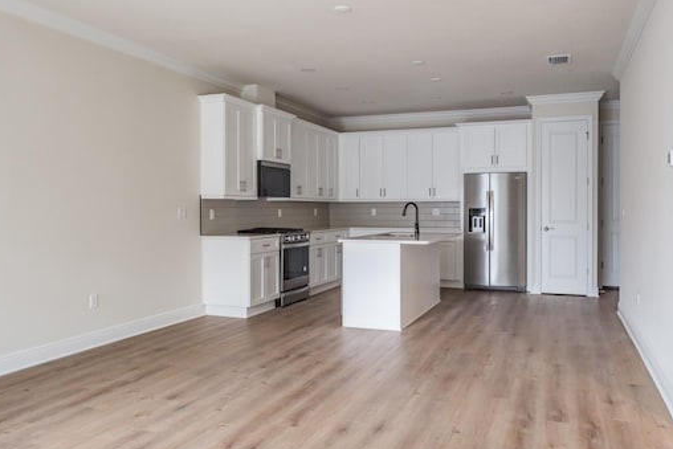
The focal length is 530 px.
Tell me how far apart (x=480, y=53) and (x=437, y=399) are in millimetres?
3506

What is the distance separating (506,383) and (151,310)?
3.50 meters

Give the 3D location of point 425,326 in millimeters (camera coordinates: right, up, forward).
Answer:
(916, -1040, 5394)

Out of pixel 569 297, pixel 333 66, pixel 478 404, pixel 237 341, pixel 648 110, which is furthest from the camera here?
pixel 569 297

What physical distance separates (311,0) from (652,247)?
308 centimetres

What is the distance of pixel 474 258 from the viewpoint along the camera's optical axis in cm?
762

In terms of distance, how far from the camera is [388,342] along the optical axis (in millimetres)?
4778

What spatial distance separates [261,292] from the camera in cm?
609

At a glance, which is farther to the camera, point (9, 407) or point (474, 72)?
point (474, 72)

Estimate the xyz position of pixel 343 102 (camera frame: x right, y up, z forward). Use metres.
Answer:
(0.11, 1.81, 7.87)

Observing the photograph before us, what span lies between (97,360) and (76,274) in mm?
763

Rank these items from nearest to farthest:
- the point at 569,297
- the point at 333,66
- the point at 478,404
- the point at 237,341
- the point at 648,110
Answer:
the point at 478,404, the point at 648,110, the point at 237,341, the point at 333,66, the point at 569,297

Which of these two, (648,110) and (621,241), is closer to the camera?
(648,110)

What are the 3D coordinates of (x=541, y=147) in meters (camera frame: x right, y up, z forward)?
(2.82, 1.06, 7.15)

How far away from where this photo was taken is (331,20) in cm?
440

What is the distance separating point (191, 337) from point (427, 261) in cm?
272

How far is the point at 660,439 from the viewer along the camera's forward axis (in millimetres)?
2697

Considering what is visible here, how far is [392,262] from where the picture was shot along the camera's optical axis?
5213mm

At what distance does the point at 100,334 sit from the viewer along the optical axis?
482cm

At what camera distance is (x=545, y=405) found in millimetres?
3198

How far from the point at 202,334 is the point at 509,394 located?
3.00m

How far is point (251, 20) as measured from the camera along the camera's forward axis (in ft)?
14.5

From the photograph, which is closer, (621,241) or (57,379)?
(57,379)
